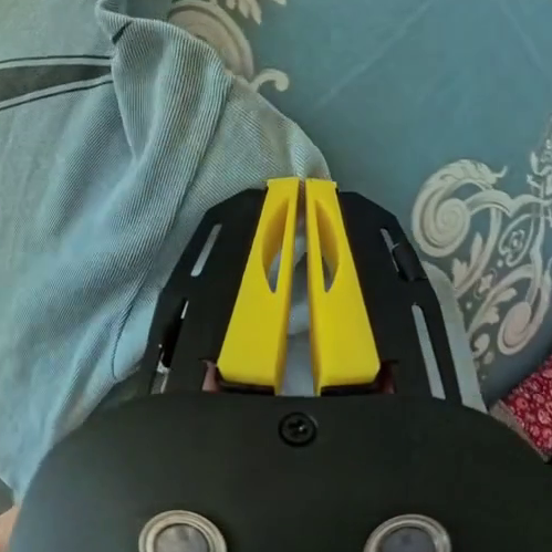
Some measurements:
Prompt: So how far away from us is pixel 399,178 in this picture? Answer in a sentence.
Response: I'd estimate 28.3cm.

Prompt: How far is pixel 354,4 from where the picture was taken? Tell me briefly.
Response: Depth: 22.4cm.

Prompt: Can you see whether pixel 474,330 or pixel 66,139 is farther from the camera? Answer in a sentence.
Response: Pixel 474,330 is more distant.

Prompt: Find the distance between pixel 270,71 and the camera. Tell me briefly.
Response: Depth: 24.3cm.

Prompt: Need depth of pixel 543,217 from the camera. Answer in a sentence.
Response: It's roughly 31.3cm from the lens.

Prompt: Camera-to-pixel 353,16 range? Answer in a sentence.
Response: The camera is 22.8cm from pixel 353,16.

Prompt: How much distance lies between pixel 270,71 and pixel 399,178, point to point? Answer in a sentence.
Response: It comes to 16.6cm.

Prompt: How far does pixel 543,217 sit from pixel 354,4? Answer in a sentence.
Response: My estimate is 36.0cm.

